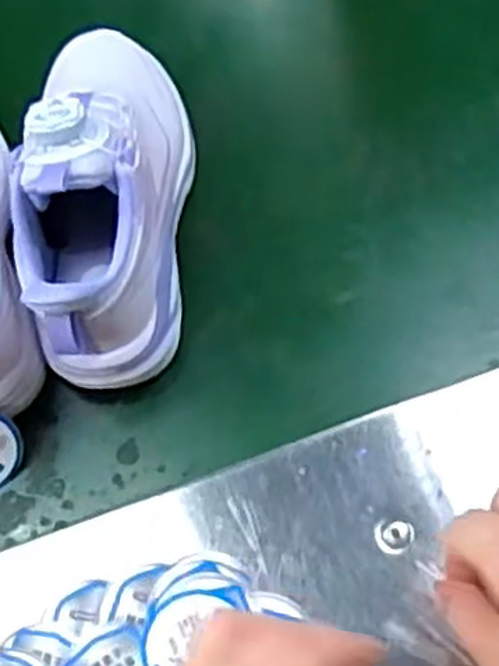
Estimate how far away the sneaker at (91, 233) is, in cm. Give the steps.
Opposite edges: (112, 29), (81, 390)
Real span across the line of sight ≈ 18.3 cm
Apparent span = sqrt((112 - 81)^2 + (390 - 29)^2) = 362 px
Focal length ≈ 950 px
Depth = focal length * real span / apparent span = 950 * 18.3 / 362 = 48.0 cm
